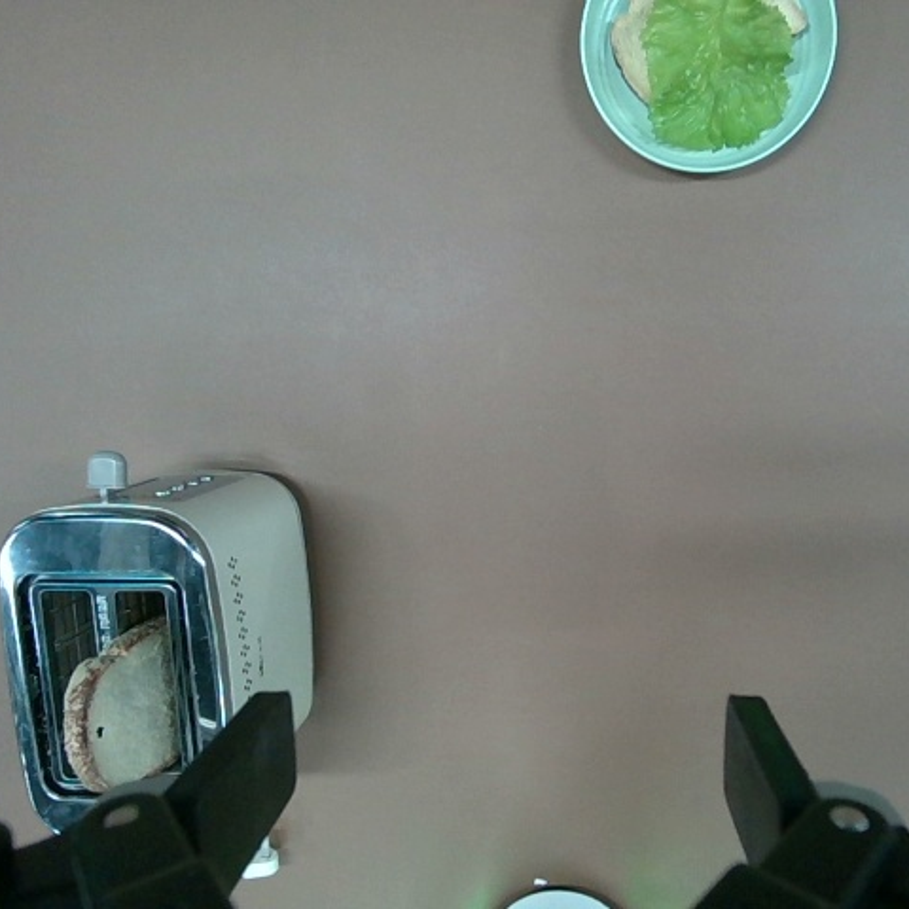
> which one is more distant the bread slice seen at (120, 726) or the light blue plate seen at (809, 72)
the light blue plate
